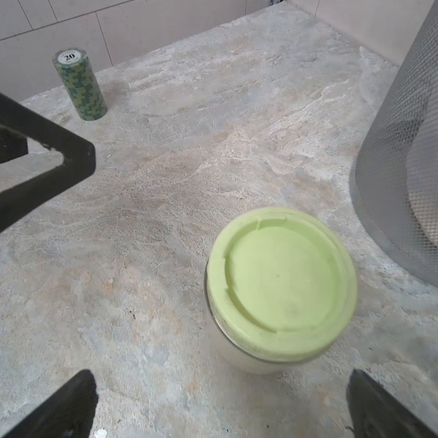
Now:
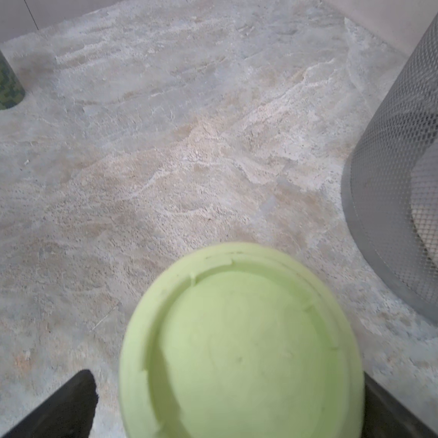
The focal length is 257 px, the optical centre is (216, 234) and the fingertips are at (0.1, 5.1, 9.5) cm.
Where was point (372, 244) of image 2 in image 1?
[373, 220]
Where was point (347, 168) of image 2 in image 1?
[354, 164]
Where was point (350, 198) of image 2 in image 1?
[356, 185]
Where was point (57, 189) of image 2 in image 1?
[130, 174]
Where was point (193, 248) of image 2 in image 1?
[228, 218]
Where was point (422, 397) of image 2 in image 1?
[409, 335]
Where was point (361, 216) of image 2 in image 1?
[363, 199]
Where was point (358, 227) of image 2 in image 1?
[362, 208]
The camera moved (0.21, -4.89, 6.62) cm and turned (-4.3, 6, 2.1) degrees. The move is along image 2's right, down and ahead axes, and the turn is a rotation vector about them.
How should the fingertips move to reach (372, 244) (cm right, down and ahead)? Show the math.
In image 1: (373, 220)
Lens distortion: small
Corrected for the turn = (373, 220) rotated by (4.3, -6, -2.1) degrees = (338, 197)
Shift in y = 197 - 244 = -47 px
Pixels from centre = 197 - 234 = -37 px
Depth = (focal length * move down - pixels from centre * move ahead) / shift = (257 * (-4.89) - (-37) * 6.62) / (-47) = (-1256.73 - (-244.94)) / (-47) = -1011.79 / (-47) = 21.5 cm
Right of the camera = (x - centre x) * depth / focal length = (372 - 216) * 21.5 / 257 = 13.1 cm
Down from the camera = (y - centre y) * depth / focal length = (244 - 234) * 21.5 / 257 = 0.8 cm
From the fingertips = (right, down, depth) - fingertips = (13.1, 0.8, 21.5) - (0.1, 5.1, 9.5) = (13.0, -4.3, 12.0) cm
Between the fingers? no
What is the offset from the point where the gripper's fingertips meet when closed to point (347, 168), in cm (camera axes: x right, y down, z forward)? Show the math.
In image 1: (354, 164)
Lens distortion: small
Corrected for the turn = (354, 164) rotated by (4.3, -6, -2.1) degrees = (321, 142)
Shift in x = 321 - 347 = -26 px
Pixels from centre = 321 - 216 = 105 px
Depth = (focal length * move right - pixels from centre * move ahead) / shift = (257 * 0.21 - 105 * 6.62) / (-26) = (53.97 - 695.1) / (-26) = -641.13 / (-26) = 24.7 cm
Right of the camera ~ 12.7 cm
Down from the camera ~ -6.0 cm
From the fingertips = (right, down, depth) - fingertips = (12.7, -6.0, 24.7) - (0.1, 5.1, 9.5) = (12.6, -11.1, 15.2) cm
Between the fingers? no
